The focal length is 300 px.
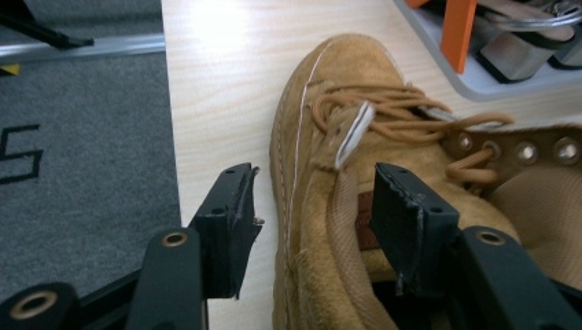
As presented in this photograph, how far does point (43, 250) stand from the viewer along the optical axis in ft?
2.727

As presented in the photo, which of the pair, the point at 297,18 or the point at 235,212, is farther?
the point at 297,18

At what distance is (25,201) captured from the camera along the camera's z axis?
89.2cm

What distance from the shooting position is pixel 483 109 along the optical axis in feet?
0.995

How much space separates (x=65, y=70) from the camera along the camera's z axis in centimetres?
112.1

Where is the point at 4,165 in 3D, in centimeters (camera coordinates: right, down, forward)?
(-90.8, 0.1, 93.9)

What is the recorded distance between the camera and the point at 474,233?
66mm

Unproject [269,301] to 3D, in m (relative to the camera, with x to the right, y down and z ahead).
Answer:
(-0.014, 0.091, 0.199)

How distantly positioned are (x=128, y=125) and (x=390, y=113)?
1.075m

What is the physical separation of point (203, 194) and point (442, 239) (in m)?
0.189

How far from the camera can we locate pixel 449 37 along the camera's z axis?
0.312 meters

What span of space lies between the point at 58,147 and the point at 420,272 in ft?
3.990

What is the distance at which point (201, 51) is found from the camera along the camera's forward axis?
29.9 cm

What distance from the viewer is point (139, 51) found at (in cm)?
119.2

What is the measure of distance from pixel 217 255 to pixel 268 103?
219mm

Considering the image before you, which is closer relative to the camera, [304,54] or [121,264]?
[304,54]

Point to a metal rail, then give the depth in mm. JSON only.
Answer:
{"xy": [118, 44], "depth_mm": 1170}

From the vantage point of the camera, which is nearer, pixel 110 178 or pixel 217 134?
pixel 217 134
